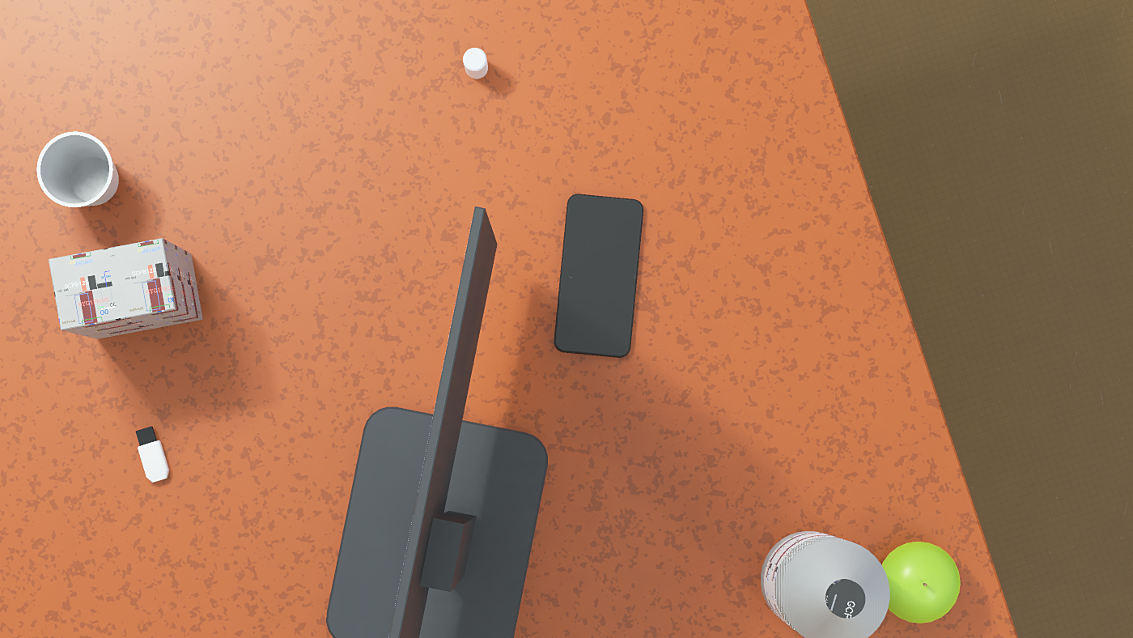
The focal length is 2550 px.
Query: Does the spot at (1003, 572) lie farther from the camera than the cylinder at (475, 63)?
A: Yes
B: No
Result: A
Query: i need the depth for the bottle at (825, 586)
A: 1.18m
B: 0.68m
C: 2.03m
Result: C
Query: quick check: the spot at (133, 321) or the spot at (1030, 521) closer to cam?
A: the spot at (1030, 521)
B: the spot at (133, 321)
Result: B
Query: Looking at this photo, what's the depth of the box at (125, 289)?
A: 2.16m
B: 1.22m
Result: A
